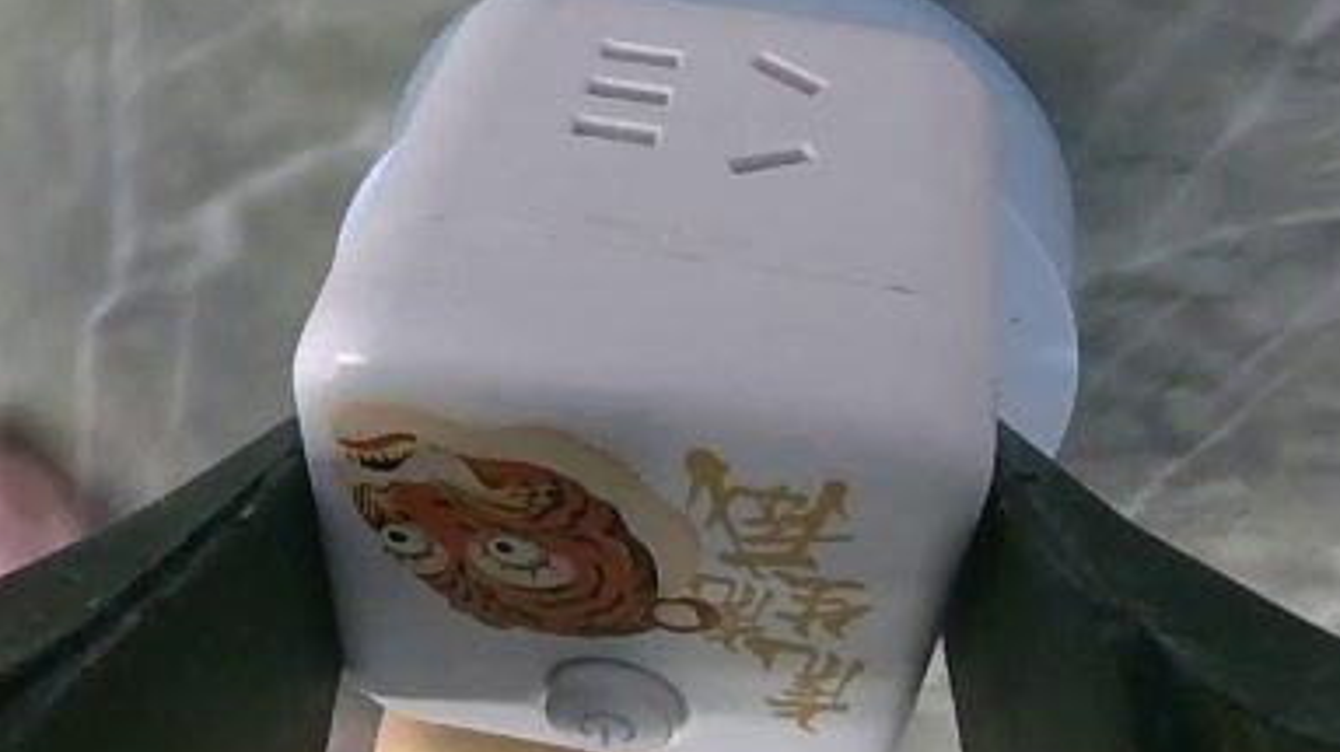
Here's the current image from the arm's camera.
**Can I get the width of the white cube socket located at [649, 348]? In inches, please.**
2.2in

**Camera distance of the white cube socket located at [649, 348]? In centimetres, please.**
10.6cm

